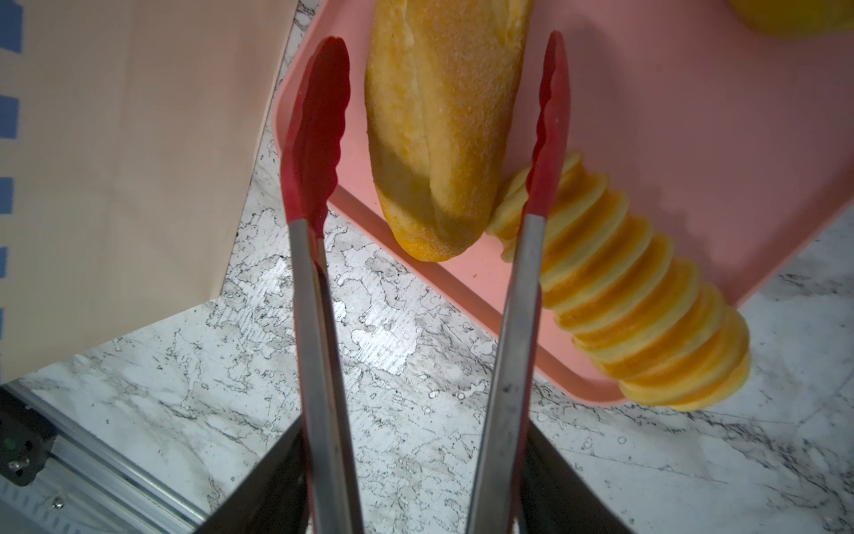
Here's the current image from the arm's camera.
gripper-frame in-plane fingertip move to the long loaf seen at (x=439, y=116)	1 centimeter to the right, then 8 centimeters up
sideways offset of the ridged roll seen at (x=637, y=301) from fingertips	10 centimeters to the right
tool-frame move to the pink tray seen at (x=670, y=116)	14 centimeters to the right, then 8 centimeters up, then 11 centimeters forward
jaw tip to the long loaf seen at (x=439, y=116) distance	11 centimeters
